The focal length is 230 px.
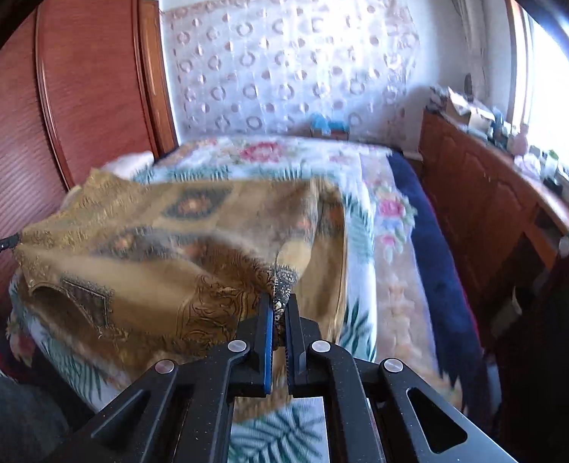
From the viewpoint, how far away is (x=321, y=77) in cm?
168.6

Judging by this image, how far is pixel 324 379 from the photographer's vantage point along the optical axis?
0.208ft

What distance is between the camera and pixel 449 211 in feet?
4.47

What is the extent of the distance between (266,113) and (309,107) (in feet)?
1.26

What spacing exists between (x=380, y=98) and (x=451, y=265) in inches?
65.85

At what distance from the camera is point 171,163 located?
1219 mm

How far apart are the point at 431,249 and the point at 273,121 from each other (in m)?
1.80

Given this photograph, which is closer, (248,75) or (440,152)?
(440,152)

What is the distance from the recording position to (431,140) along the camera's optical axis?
5.235ft

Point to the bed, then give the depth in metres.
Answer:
(359, 225), 0.291 metres

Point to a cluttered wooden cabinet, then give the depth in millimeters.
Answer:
(481, 206), 1010 millimeters

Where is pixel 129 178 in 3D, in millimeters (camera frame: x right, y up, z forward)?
(-330, 119, 436)

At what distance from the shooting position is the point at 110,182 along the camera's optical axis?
39.1 cm

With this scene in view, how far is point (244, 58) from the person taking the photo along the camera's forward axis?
165.5 centimetres

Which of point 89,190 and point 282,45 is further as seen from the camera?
point 282,45

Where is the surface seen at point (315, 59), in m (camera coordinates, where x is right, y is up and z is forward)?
(0.256, 1.393, 1.594)

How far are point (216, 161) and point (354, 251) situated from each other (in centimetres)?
112.4

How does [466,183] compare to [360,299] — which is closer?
[360,299]

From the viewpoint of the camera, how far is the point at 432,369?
0.33m
